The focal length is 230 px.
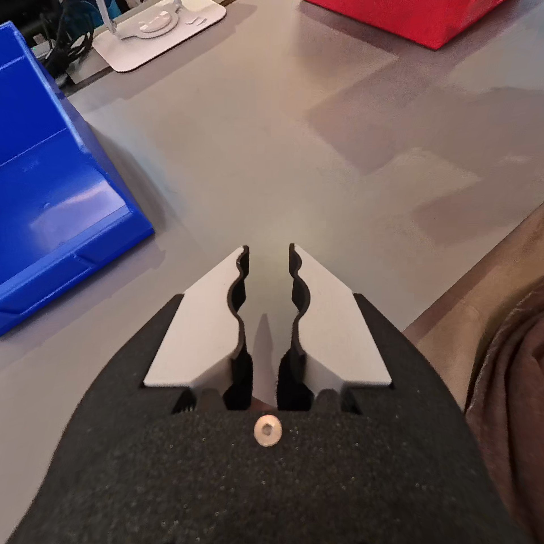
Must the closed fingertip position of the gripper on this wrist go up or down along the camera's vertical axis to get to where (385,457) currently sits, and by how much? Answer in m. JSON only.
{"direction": "down", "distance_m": 0.052}

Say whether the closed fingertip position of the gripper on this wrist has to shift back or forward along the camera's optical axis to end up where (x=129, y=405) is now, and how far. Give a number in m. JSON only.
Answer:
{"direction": "back", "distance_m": 0.095}

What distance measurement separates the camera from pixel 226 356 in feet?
0.229

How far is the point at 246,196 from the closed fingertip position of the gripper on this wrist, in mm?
124

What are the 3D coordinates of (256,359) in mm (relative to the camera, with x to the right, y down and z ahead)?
(-13, 72, 188)

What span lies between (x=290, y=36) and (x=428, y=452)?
50.7cm

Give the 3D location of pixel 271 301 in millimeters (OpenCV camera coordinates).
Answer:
(-1, 26, 205)

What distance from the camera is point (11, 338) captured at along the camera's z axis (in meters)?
0.225

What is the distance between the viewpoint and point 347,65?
1.018ft

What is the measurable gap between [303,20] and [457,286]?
462 mm

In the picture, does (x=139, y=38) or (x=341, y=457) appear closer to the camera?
(x=341, y=457)

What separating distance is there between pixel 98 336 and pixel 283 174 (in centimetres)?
24.8

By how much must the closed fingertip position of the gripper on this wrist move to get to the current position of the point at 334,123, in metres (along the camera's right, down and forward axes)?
(0.075, -0.163, 0.121)

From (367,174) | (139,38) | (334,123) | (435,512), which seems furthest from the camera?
(139,38)

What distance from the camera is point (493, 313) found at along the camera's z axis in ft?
0.737

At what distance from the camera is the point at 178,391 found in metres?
0.061

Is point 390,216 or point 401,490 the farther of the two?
point 390,216

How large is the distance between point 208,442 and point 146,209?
275mm

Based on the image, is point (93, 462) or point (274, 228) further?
point (274, 228)

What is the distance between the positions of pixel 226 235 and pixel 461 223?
8.68 inches

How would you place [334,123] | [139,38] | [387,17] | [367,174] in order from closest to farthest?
[367,174] → [334,123] → [387,17] → [139,38]

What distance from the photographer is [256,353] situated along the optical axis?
18.9 centimetres

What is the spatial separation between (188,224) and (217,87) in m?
0.232

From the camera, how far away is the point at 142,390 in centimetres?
6.1

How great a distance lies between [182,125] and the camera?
1.020 ft

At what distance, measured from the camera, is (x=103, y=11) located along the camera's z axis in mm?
362

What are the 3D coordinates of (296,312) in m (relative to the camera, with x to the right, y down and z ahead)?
(0.021, 0.035, 0.198)
